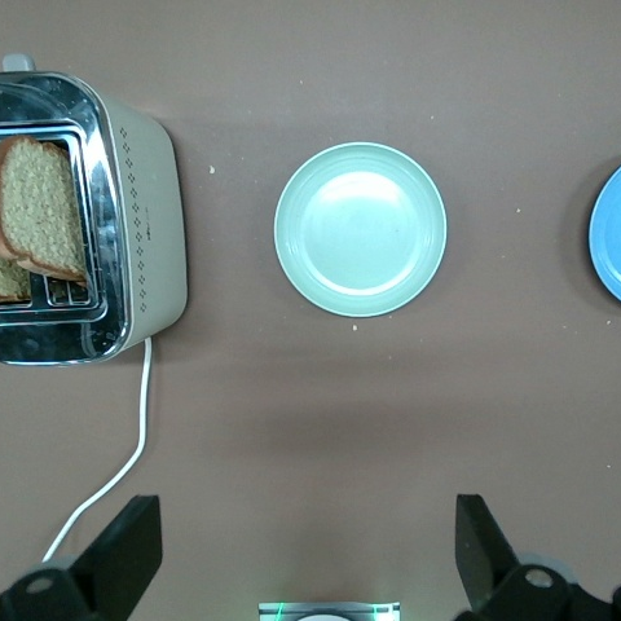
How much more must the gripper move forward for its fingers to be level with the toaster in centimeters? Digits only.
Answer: 29.1
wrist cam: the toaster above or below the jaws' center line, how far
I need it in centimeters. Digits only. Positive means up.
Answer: 5.4
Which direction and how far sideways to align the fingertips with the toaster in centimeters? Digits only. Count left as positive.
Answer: 17.9
